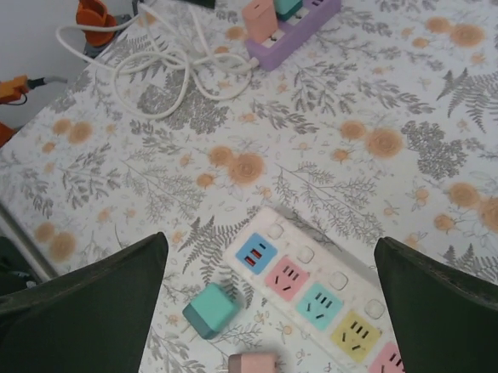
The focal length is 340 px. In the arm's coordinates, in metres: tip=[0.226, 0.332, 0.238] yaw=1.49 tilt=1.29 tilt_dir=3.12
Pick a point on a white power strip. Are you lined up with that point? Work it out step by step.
White power strip: at (319, 291)
Where the gripper would land if it went straight down: (314, 300)
Offset right in the picture ≈ 0.004 m
Offset up in the picture ≈ 0.007 m
Picture right, in the arm's axes = (cos(yaw), sin(yaw)) = (cos(1.49), sin(1.49)) = (0.081, 0.997)
Picture up, in the arm's axes = (-sin(yaw), cos(yaw)) = (-0.997, 0.081)
Move = offset right × picture right + offset up × picture up = 0.004 × (0.081, 0.997) + 0.007 × (-0.997, 0.081) = (-0.007, 0.005) m
New position = tip + move = (0.226, 0.332) + (-0.007, 0.005) = (0.219, 0.337) m
Length of the move = √((-0.007)² + 0.005²) = 0.009 m
Lined up (within 0.02 m)? 0.009 < 0.02, so yes
